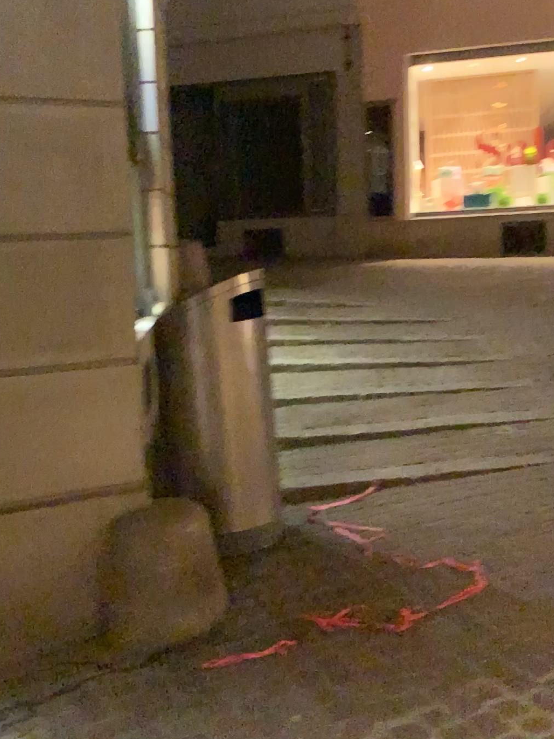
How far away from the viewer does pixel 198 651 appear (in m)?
3.06

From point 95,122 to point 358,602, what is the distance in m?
1.99

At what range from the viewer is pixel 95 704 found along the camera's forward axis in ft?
9.29

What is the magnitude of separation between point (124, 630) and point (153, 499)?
1.63ft

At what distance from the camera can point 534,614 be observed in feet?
9.97

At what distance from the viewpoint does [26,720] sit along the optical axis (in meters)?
2.79

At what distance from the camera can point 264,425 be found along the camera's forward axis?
3.77 meters

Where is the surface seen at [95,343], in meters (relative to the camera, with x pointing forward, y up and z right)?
(3.21, 0.09, -0.66)

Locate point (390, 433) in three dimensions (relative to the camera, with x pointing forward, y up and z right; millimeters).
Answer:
(4903, -359, 639)

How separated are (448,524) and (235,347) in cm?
121

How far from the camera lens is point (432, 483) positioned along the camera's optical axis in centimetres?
426

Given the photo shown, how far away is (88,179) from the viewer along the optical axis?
3.13m

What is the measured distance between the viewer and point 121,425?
3.29 m

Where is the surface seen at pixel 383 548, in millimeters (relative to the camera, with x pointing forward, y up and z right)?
(3638, -737, 437)

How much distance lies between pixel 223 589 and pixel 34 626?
704 mm

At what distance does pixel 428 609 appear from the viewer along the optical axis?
314 centimetres
